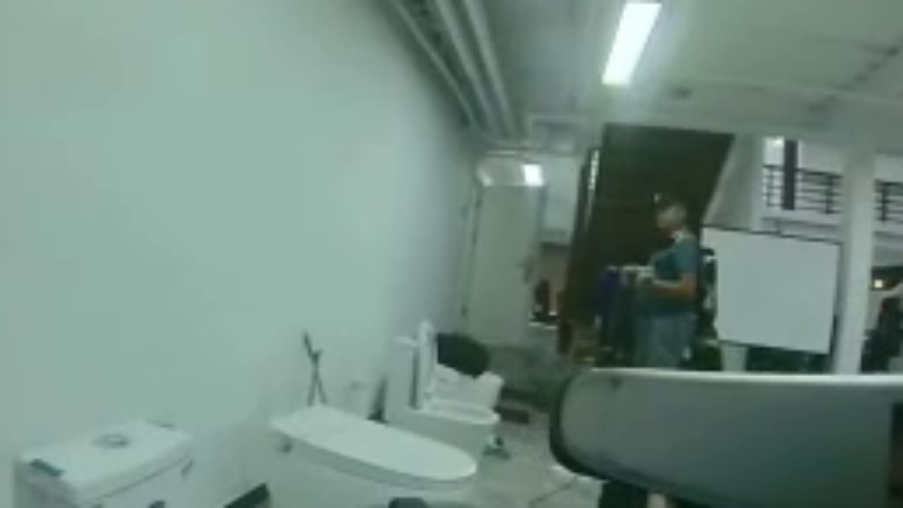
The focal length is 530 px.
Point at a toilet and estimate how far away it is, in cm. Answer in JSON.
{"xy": [341, 460], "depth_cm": 154.7}
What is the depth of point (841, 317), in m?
3.580
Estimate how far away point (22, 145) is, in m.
0.960
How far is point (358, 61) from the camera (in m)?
2.431
